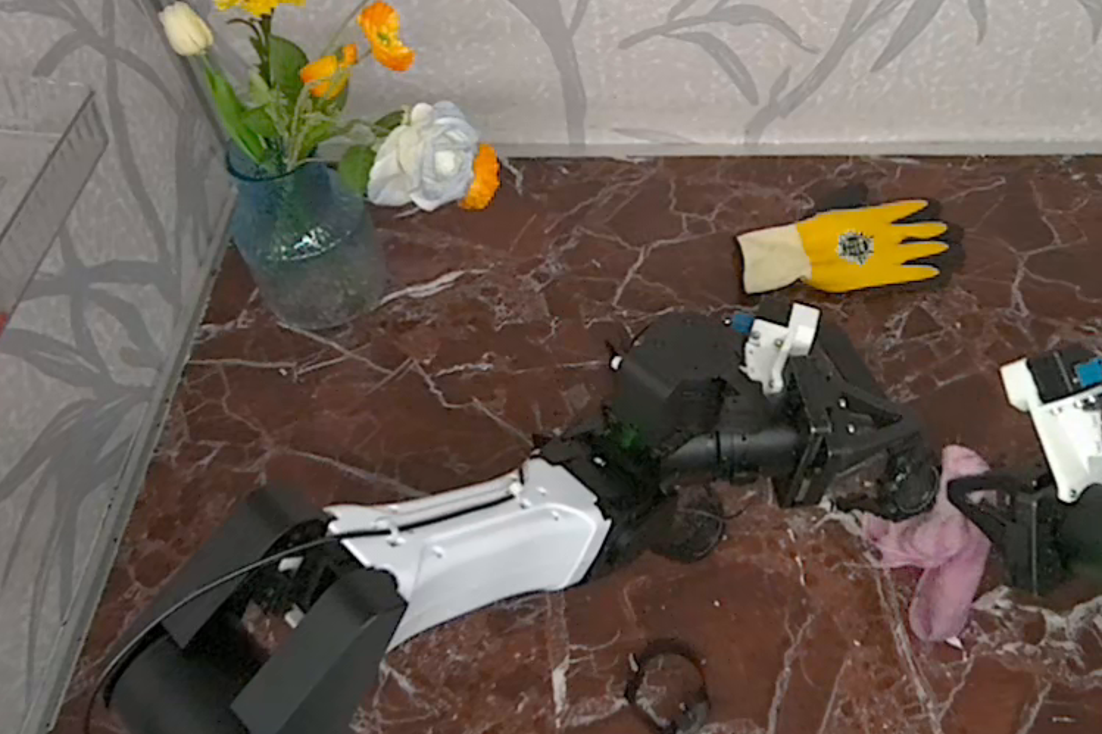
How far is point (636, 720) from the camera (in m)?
0.83
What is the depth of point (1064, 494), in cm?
66.0
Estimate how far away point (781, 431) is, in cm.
72.2
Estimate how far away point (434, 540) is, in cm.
52.7
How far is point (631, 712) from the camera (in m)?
0.84
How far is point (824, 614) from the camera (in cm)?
89.6
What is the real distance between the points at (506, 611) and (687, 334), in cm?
36.7
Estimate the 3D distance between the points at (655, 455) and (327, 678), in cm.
25.6
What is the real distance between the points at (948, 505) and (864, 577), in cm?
19.2
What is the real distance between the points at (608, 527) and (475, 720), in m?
0.32
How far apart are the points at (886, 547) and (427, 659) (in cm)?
38.0
